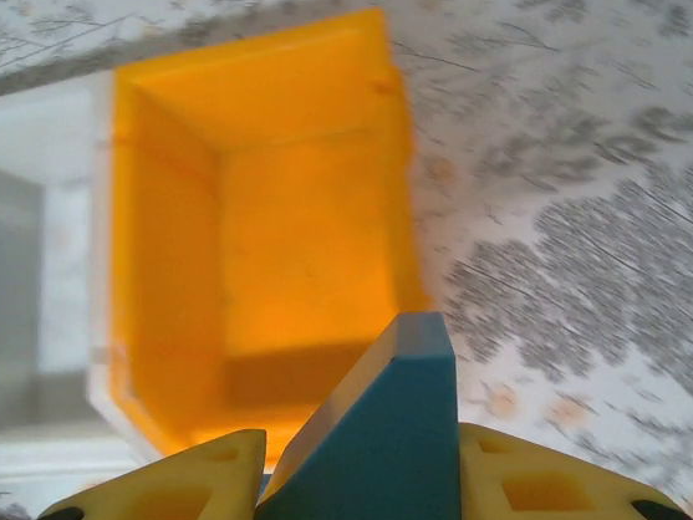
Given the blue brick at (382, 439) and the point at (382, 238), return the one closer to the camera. Going with the blue brick at (382, 439).
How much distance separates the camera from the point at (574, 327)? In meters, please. 0.223 meters or so.
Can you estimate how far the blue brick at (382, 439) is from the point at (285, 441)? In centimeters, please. About 13.2 centimeters apart.
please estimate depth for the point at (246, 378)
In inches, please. The point at (246, 378) sits about 9.8 inches away.
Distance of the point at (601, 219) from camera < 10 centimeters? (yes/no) No
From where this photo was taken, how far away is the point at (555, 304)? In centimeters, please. 22.6 centimeters.
